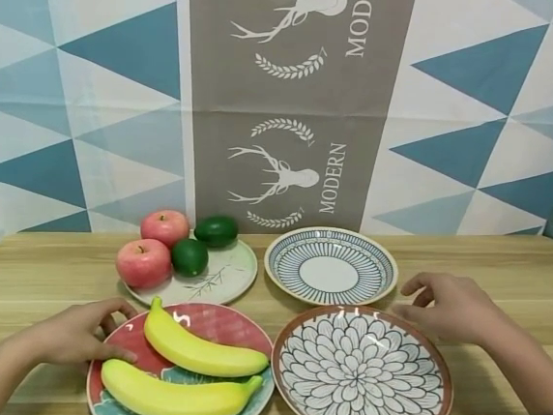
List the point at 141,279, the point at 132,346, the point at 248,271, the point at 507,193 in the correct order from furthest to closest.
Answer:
the point at 507,193 > the point at 248,271 > the point at 141,279 > the point at 132,346

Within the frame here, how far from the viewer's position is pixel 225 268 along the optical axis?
71.7cm

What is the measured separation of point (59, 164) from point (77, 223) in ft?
0.438

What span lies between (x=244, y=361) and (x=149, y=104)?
417mm

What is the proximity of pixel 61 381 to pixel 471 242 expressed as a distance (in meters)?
0.688

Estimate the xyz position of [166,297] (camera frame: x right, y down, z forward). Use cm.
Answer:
(-16.2, 14.7, 66.4)

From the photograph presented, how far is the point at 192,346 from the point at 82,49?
0.467 metres

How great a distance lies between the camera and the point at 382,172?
0.760 meters

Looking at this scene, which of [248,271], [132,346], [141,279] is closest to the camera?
[132,346]

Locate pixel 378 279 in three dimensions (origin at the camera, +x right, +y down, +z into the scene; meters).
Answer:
(0.157, 0.123, 0.710)

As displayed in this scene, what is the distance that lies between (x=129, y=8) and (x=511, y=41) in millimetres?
522

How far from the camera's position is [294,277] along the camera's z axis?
71.1 cm

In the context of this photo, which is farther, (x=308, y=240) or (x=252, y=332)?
(x=308, y=240)

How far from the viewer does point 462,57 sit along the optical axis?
0.638 meters

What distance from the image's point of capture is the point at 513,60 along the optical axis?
643 millimetres

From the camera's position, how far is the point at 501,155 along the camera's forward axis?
74.2 centimetres

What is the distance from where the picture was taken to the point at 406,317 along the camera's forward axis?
0.545 metres

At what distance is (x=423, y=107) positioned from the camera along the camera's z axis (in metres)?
0.685

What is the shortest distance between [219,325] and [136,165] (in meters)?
0.320

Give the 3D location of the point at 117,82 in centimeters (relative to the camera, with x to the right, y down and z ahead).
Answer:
(-23.0, -20.1, 63.3)

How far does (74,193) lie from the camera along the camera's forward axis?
74.7 cm

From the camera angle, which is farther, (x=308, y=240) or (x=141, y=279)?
(x=308, y=240)
